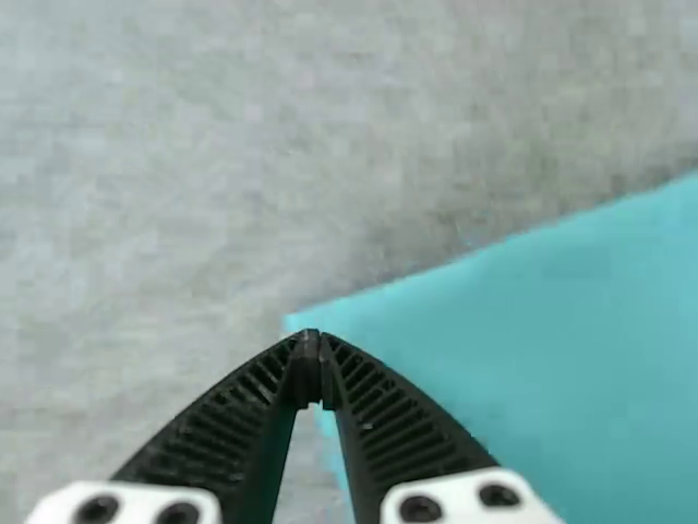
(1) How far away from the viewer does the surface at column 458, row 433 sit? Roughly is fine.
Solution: 3 in
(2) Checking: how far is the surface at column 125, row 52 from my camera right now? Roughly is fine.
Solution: 7 in
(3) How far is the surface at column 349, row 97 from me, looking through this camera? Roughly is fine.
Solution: 7 in
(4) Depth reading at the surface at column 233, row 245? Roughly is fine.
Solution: 7 in
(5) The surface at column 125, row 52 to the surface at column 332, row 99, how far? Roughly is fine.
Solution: 3 in
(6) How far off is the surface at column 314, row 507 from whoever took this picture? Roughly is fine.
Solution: 6 in
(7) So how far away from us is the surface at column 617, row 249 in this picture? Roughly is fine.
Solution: 7 in
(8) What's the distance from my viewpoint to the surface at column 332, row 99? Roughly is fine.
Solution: 7 in
